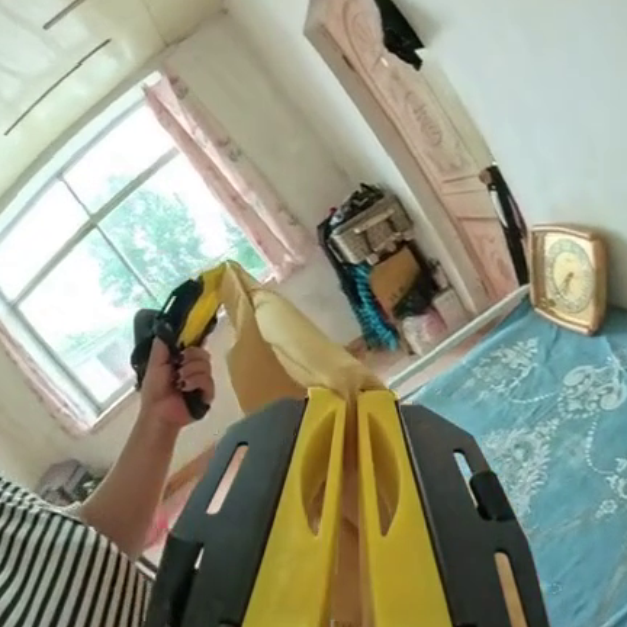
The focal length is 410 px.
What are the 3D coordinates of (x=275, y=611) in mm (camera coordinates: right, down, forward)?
(-7, 48, 54)

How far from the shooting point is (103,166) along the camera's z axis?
12.735ft

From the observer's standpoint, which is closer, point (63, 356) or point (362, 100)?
point (362, 100)

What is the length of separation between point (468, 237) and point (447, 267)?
0.43m

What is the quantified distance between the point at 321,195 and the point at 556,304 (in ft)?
9.18

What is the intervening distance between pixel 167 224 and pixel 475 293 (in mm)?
2978

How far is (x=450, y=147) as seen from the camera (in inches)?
84.69

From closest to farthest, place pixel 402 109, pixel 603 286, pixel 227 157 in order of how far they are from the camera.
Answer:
pixel 603 286, pixel 402 109, pixel 227 157

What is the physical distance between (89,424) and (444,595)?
504.8cm

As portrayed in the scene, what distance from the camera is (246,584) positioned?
5.8 cm

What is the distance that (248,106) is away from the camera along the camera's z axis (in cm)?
363.4

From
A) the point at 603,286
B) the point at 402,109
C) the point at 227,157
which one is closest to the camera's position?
the point at 603,286

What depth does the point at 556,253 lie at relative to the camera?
144.2 cm

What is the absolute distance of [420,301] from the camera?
3435 millimetres

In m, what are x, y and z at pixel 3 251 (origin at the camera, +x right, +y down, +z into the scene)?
(-3.527, -0.870, 3.945)

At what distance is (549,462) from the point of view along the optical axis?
1005 millimetres

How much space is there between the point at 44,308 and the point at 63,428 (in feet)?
4.55

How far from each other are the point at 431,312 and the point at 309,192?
164.5cm

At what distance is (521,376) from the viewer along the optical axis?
4.700ft

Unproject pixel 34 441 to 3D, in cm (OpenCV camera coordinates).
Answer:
(-340.8, 136.1, 408.2)

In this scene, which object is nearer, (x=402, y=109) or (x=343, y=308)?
(x=402, y=109)

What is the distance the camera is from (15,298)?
4024mm
